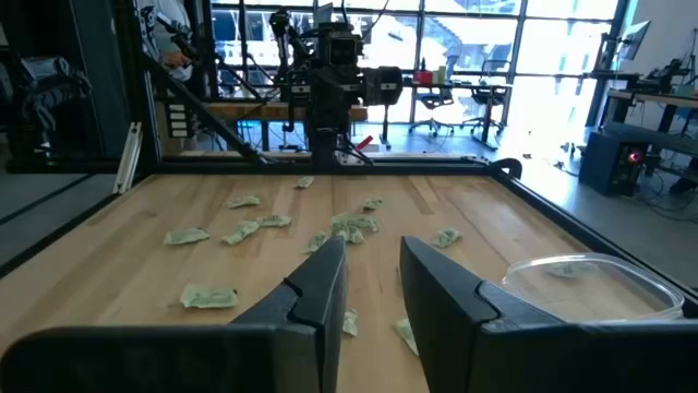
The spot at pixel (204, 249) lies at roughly 45.8 cm from the camera.
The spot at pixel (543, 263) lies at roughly 36.7 cm from the camera.
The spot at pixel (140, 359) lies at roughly 3.5 cm from the camera.
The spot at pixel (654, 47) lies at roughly 352.0 cm from the camera.
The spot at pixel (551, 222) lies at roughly 56.2 cm from the camera.
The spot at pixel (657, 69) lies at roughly 343.7 cm from the camera.
